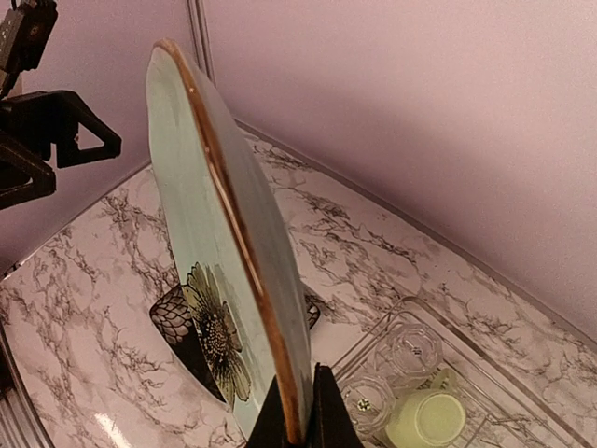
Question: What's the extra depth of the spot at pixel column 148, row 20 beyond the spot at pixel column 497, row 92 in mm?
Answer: 215

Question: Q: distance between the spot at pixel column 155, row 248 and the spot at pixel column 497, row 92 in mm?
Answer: 597

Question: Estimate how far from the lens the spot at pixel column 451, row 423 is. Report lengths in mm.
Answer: 249

